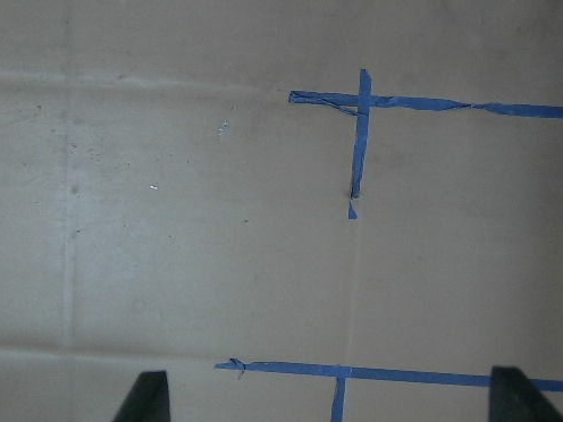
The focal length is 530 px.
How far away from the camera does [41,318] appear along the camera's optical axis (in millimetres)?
481

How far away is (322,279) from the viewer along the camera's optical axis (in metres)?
0.468

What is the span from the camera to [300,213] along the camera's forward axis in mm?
460

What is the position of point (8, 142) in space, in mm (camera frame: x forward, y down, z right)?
(459, -60, -237)

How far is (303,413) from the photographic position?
48.7 cm

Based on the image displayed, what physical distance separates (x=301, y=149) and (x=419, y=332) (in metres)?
0.194

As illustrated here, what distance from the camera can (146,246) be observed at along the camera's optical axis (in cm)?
46.9

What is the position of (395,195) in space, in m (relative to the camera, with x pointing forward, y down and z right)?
(0.456, -0.013, 0.099)

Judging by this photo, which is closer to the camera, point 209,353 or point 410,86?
point 410,86

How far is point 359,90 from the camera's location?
0.444 m

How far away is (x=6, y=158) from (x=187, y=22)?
19.8 cm

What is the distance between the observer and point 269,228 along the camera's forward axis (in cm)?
46.3

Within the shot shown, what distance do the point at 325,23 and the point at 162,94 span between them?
150mm

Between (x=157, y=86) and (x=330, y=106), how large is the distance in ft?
0.489

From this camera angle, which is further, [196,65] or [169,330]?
[169,330]

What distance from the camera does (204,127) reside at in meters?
0.452

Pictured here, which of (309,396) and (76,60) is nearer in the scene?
(76,60)

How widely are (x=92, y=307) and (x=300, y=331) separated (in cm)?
18.7

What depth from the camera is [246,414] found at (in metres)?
0.489

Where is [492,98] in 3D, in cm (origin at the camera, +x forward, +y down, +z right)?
(44.1, -9.6, 17.8)

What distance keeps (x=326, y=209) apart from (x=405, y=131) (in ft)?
0.313
